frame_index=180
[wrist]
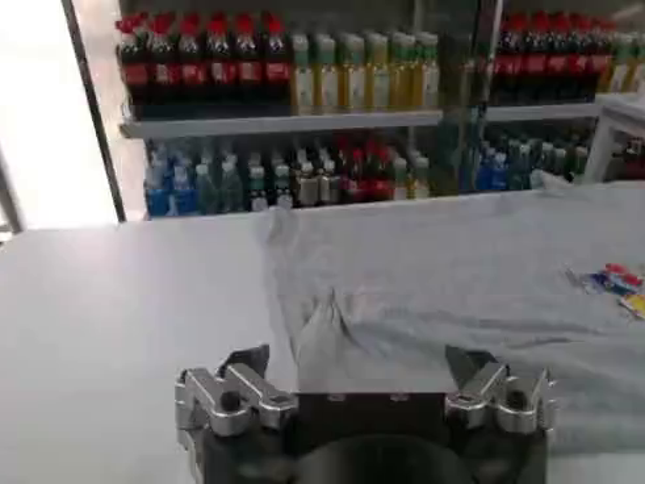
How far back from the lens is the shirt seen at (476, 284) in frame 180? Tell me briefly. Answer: 0.37 metres, roughly.
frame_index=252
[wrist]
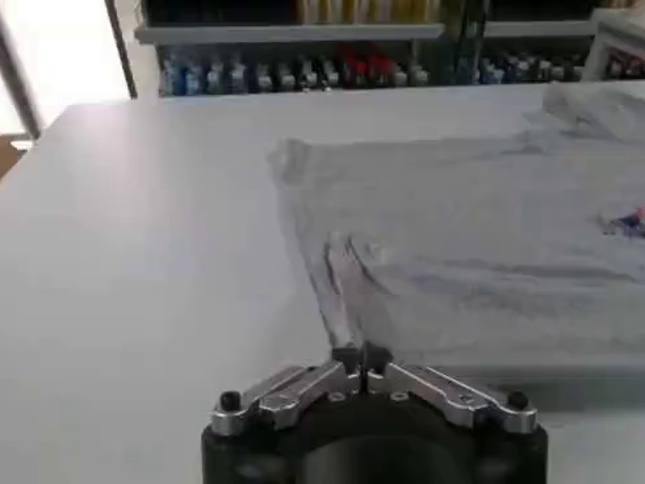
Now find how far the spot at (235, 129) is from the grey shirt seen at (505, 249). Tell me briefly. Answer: Roughly 0.34 metres.
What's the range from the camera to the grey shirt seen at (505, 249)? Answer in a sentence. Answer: I'd estimate 0.32 metres.
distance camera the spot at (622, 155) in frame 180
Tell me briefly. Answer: Roughly 1.42 metres from the viewpoint.
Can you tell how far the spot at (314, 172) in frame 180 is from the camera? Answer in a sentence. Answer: Its depth is about 1.30 metres.
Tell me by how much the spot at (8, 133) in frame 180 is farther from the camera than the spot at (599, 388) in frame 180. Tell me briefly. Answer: by 1.41 metres
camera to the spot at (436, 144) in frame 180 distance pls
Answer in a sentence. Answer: I'd estimate 1.32 metres.
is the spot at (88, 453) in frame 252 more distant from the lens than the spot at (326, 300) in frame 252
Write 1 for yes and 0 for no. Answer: 0
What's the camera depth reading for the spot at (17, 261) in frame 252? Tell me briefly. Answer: 0.33 metres from the camera.
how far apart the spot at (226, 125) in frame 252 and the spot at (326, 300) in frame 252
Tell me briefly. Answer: Estimated: 0.32 metres.
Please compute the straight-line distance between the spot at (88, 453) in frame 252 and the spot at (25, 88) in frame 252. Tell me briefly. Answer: 2.08 metres
